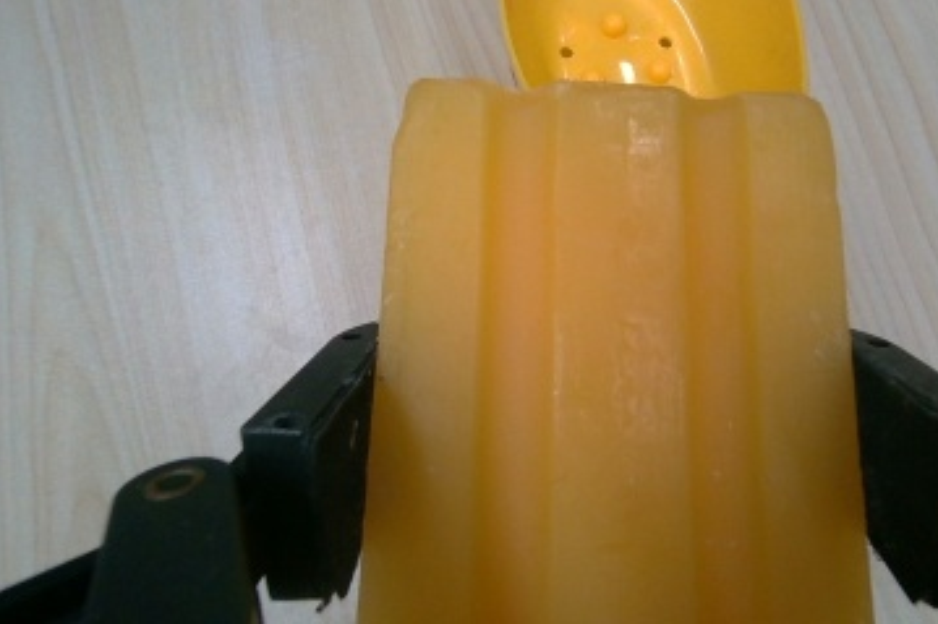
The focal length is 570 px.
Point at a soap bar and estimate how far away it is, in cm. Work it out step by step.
Pixel: (615, 468)
Opposite edges: (380, 352), (847, 352)
Size in the image = 847 - 380 = 467 px
Real size ≈ 6.4 cm
Depth = focal length · real size / size in the image = 570 · 6.4 / 467 = 7.8 cm
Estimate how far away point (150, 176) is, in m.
0.190
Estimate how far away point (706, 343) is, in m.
0.077
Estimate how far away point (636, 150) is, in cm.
8.0
